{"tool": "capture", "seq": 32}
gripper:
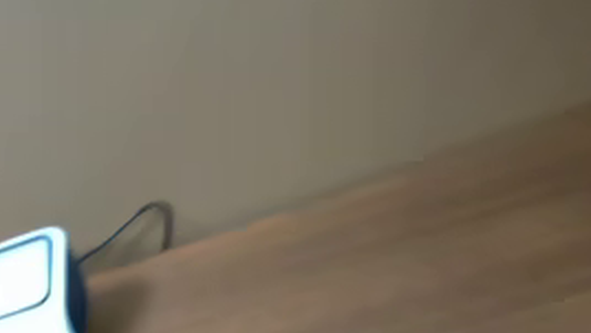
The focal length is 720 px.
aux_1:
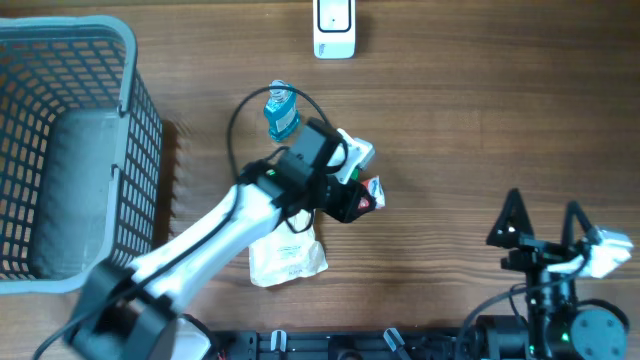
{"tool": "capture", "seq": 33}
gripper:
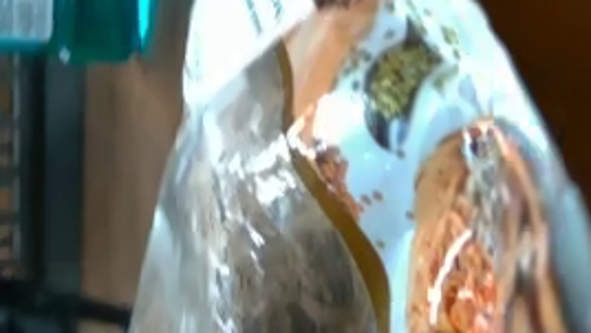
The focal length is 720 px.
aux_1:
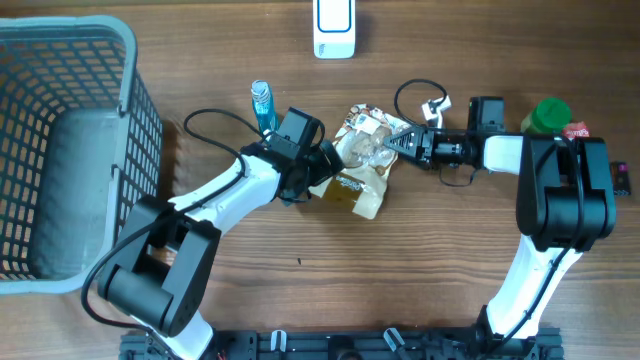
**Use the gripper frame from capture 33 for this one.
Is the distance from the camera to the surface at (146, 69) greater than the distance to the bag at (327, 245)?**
yes

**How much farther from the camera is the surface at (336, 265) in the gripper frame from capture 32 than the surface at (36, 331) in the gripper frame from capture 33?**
0.452 m

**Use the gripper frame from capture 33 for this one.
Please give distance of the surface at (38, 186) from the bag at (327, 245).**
around 0.459 m

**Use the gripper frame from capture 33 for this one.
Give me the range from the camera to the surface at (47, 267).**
around 0.534 m

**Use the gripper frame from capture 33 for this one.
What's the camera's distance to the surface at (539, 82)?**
around 0.087 m

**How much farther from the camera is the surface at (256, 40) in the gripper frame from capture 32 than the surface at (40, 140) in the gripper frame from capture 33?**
0.155 m

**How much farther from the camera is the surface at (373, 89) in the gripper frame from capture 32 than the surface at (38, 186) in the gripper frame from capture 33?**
0.184 m

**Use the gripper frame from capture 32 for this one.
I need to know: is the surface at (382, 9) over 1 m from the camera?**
no

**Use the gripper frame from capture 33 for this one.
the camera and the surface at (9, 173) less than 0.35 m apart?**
no

